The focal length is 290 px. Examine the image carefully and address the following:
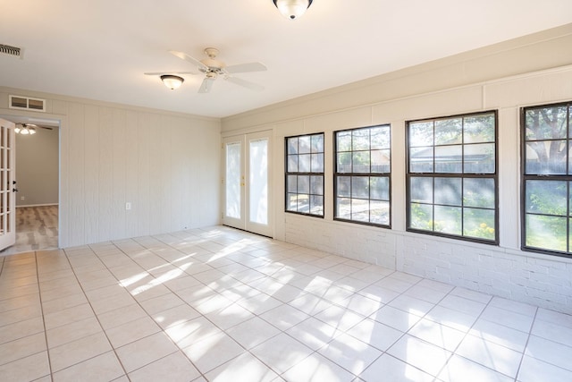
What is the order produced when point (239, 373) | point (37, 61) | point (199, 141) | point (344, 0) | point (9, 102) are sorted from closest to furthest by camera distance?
point (239, 373)
point (344, 0)
point (37, 61)
point (9, 102)
point (199, 141)

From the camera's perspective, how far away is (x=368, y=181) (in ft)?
13.9

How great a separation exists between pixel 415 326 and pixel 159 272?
3.08m

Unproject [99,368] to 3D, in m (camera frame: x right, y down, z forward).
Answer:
(-1.26, 1.20, 1.96)

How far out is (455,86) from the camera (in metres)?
3.31

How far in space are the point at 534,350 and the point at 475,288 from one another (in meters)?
1.08

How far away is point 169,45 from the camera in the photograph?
3.00 m

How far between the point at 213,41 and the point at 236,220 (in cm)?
438

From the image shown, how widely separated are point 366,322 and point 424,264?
58.7 inches

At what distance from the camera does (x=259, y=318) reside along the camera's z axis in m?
2.61

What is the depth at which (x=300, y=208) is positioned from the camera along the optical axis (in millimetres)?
5293

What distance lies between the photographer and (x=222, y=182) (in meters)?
7.06

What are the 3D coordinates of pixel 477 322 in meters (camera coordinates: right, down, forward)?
(1.70, 1.17, 2.57)

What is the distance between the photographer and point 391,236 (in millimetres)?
3936

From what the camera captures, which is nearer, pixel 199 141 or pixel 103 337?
pixel 103 337

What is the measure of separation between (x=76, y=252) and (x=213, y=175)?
3111 mm

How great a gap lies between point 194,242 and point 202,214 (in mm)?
1531

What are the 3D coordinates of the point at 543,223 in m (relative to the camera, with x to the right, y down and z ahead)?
(2.54, 0.32, 2.85)

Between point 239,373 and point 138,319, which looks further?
point 138,319

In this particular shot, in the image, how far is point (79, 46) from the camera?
3041mm

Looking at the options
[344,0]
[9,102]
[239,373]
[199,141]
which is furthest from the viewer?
[199,141]

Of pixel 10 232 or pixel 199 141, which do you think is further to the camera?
pixel 199 141

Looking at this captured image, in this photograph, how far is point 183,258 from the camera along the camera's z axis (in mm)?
4387
